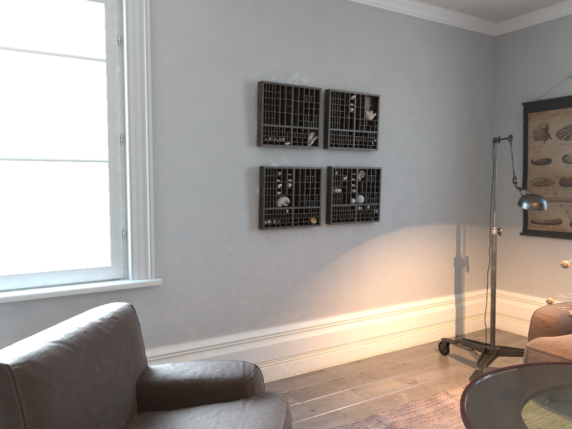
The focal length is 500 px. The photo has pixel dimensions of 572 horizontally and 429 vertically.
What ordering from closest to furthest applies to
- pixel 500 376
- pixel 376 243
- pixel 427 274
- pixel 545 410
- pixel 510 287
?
pixel 545 410 → pixel 500 376 → pixel 376 243 → pixel 427 274 → pixel 510 287

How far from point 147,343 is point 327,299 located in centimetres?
132

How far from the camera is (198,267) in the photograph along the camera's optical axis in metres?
3.06

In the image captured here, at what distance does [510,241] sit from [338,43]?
7.73 ft

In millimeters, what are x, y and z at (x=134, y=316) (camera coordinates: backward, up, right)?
(-2199, -467, -671)

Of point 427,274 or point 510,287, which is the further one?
point 510,287

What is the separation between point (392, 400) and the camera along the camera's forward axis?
3026 mm

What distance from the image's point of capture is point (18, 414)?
1468mm

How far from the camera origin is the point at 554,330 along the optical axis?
294 centimetres

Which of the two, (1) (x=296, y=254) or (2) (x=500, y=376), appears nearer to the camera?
(2) (x=500, y=376)

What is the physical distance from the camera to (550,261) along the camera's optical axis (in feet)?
13.5

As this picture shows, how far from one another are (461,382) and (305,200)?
1592 millimetres

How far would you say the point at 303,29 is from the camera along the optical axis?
11.1 ft

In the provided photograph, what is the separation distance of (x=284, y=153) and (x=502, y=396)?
200 cm

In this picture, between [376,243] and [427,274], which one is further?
[427,274]

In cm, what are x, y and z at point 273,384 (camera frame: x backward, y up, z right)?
(-328, -115, -8)

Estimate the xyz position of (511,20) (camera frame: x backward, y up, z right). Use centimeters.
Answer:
(-427, 165, 194)

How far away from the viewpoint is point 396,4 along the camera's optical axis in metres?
3.79

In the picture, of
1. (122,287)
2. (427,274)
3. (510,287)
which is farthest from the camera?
(510,287)

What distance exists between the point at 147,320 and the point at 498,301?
3.17 meters

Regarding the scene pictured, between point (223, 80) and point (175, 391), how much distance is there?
6.19 feet

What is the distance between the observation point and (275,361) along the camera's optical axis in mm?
3340

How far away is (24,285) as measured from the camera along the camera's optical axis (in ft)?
8.52
